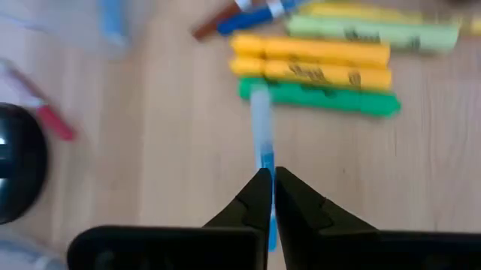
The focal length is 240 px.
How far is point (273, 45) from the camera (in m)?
0.198
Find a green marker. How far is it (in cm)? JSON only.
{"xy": [343, 100], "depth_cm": 18.7}
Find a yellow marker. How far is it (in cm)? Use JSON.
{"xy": [368, 79], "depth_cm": 18.4}
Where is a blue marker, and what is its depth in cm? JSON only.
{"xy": [261, 112], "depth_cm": 21.1}
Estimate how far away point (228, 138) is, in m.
0.216
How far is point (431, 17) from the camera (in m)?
0.192
